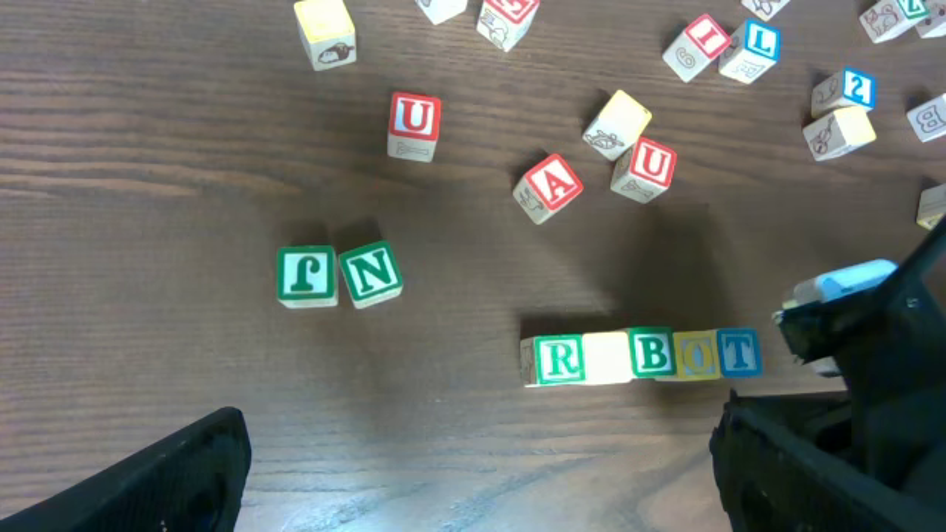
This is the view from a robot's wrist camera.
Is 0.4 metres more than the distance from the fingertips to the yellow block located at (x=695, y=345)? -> Yes.
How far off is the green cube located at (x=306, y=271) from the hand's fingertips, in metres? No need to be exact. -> 0.19 metres.
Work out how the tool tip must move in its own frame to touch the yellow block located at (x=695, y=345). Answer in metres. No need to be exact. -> 0.14 metres to the right; 0.10 metres down; 0.17 metres forward.
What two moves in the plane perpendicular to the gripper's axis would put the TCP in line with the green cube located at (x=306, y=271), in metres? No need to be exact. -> 0.09 metres to the left; 0.05 metres down.
